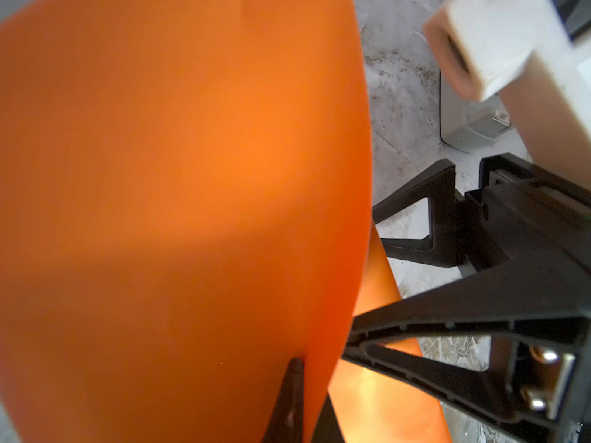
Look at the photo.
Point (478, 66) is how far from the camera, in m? 0.072
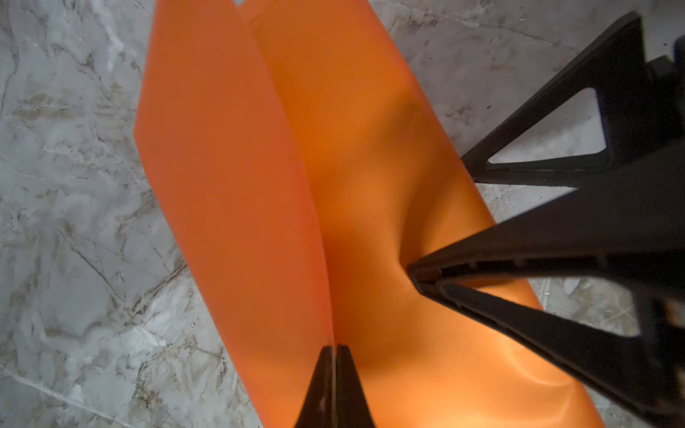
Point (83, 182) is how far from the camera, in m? 0.216
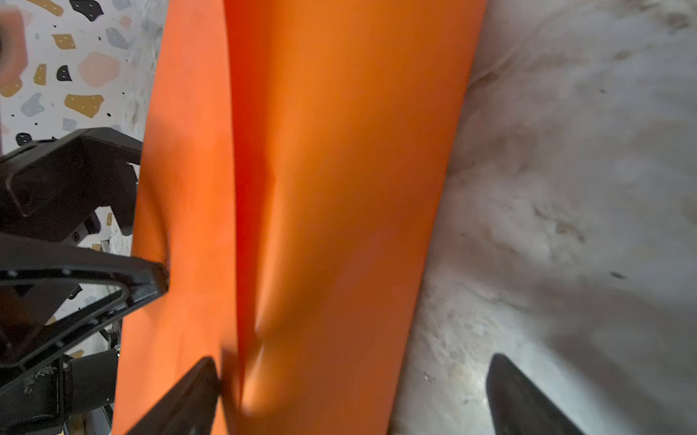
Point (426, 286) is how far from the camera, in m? 0.138
